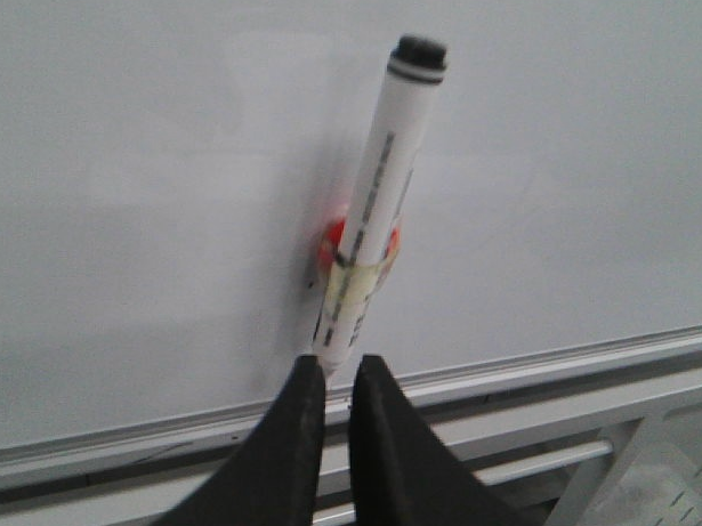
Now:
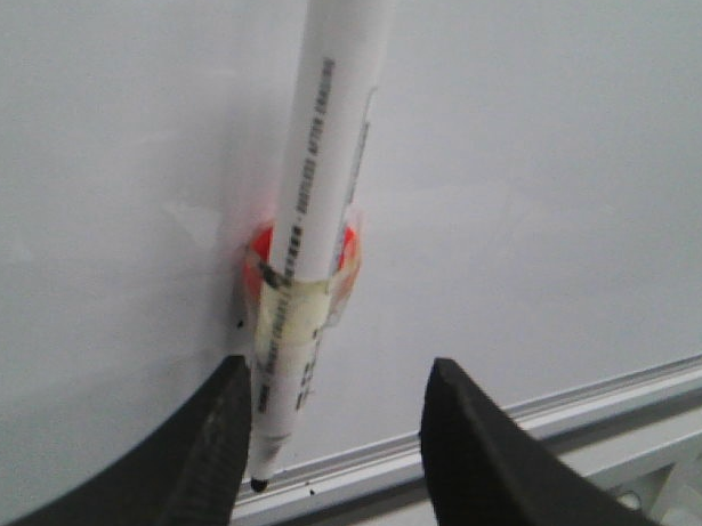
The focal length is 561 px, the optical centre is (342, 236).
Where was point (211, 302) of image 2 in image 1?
[290, 273]
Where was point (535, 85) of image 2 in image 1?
[543, 125]
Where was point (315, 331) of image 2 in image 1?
[366, 296]
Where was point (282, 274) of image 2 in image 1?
[348, 259]
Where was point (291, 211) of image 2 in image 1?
[358, 221]
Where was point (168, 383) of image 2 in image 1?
[255, 326]
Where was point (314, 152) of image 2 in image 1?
[376, 186]
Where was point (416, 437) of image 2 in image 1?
[429, 378]
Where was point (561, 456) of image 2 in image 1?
[546, 403]
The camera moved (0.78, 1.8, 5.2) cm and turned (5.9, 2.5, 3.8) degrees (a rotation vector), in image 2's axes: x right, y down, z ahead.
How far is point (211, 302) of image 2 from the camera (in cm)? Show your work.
Same point in image 1: (290, 273)
Lens distortion: small
With the camera's turn undone = (290, 273) rotated by (-5.9, -2.5, -3.8) degrees = (269, 336)
Parallax in x = 269 − 211 = 58 px
Pixels from centre = 269 − 342 = -73 px
Depth = (focal length × move right − pixels from centre × move ahead) / parallax = (561 × 0.78 − (-73) × 5.2) / 58 = (437.58 − (-379.6)) / 58 = 817.18 / 58 = 14.1 cm
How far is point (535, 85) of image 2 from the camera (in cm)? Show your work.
Same point in image 1: (543, 125)
Lens distortion: small
With the camera's turn undone = (543, 125) rotated by (-5.9, -2.5, -3.8) degrees = (507, 173)
Parallax in y = 173 − 85 = 88 px
Pixels from centre = 173 − 236 = -63 px
Depth = (focal length × move down − pixels from centre × move ahead) / parallax = (561 × 1.8 − (-63) × 5.2) / 88 = (1009.8 − (-327.6)) / 88 = 1337.4 / 88 = 15.2 cm
